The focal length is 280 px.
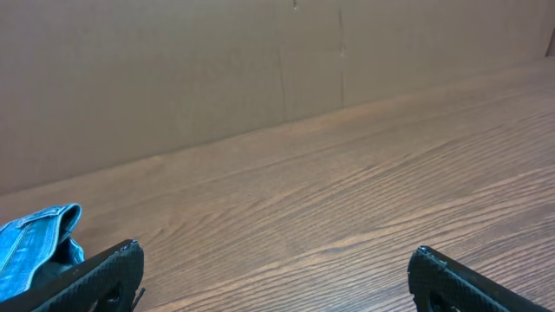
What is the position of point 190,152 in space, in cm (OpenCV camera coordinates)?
(-18.2, -0.8, 58.4)

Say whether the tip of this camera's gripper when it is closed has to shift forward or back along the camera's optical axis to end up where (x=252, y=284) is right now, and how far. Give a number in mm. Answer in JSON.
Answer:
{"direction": "forward", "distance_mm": 194}

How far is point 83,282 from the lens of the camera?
0.067m

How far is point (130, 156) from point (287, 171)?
1.133ft

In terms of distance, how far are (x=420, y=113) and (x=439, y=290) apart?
1.946 ft

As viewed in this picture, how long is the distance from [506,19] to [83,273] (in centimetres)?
97.7

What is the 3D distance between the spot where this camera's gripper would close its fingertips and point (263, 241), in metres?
0.255

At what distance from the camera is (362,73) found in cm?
66.0

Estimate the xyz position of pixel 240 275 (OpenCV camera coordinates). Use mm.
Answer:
(-40, 127, 301)

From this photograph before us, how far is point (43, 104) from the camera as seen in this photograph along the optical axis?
1.635 ft

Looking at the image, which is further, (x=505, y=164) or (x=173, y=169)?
(x=173, y=169)

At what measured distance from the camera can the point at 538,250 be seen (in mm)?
278

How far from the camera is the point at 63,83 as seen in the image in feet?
1.617

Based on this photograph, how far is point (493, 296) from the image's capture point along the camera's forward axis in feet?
0.201

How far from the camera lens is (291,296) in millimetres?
272

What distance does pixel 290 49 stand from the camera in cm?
58.5

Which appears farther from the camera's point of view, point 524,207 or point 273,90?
point 273,90

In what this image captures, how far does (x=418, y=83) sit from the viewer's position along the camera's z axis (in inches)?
28.38

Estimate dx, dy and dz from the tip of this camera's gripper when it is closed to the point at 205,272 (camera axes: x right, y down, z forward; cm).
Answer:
(-8.0, 9.5, 21.6)

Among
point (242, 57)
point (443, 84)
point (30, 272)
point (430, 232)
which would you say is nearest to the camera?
point (30, 272)

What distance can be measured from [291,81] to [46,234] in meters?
0.493

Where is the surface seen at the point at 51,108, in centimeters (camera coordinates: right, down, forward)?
(-41.1, -8.7, 50.4)

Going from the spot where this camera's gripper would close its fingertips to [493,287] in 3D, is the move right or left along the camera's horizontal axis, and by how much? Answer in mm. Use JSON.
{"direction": "right", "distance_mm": 51}

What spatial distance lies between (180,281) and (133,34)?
0.423 m

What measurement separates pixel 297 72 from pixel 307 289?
0.460 meters

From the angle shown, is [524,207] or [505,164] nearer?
[524,207]

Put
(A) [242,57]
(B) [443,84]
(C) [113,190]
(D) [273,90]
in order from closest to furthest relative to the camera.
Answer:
(C) [113,190] → (A) [242,57] → (D) [273,90] → (B) [443,84]
